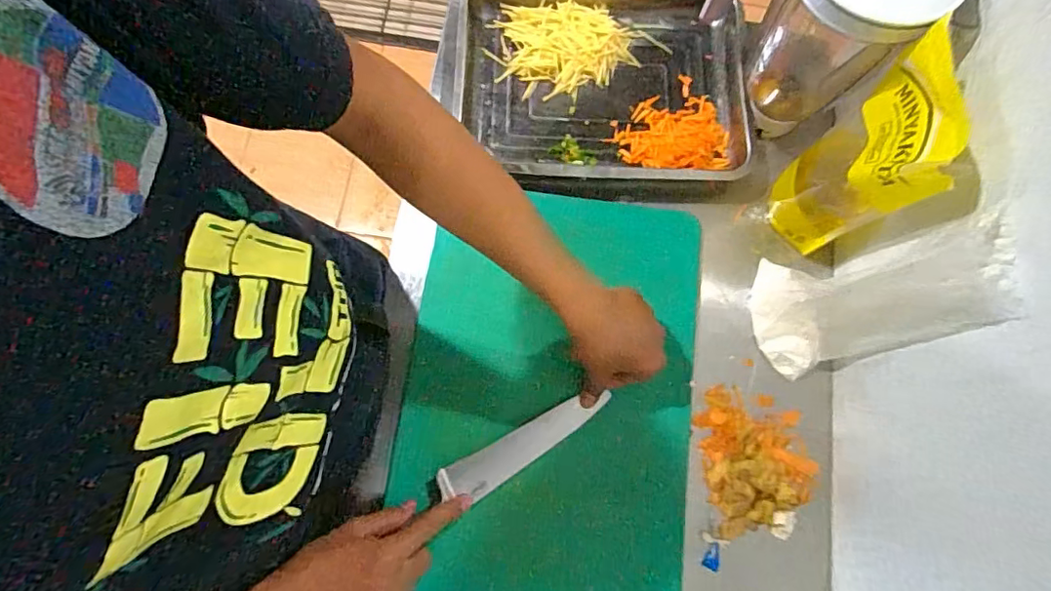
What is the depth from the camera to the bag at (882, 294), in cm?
49.9
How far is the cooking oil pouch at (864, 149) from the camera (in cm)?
52.8
